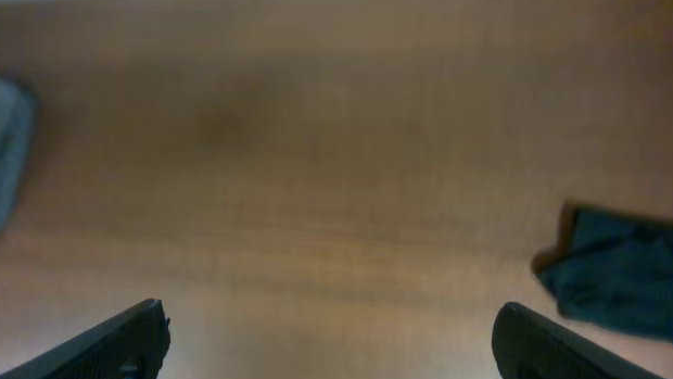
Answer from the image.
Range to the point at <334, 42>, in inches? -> Approx. 20.2 inches.
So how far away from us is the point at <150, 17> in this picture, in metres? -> Approx. 0.582 metres.
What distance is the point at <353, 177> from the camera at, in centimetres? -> Approx. 44.7 centimetres.
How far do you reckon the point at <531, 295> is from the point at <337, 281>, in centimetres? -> Approx. 21.1 centimetres.
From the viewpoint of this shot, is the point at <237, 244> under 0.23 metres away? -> No.
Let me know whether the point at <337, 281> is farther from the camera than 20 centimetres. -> Yes.
